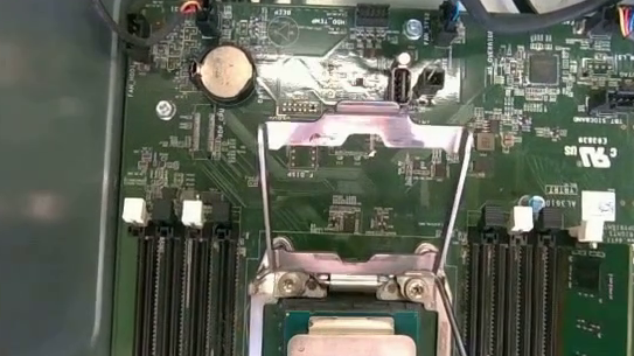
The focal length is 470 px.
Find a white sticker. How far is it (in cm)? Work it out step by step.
Pixel: (599, 202)
Opposite edges: (581, 205), (615, 206)
Size in the image = sqrt((615 - 581)^2 + (206 - 205)^2) = 34 px
Real size: about 1.3 cm
Depth = focal length * real size / size in the image = 470 * 1.3 / 34 = 18.0 cm
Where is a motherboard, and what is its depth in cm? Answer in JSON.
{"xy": [573, 259], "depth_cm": 16.4}
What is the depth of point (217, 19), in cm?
17.9
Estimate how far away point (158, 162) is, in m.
0.178
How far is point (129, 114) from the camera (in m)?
0.179
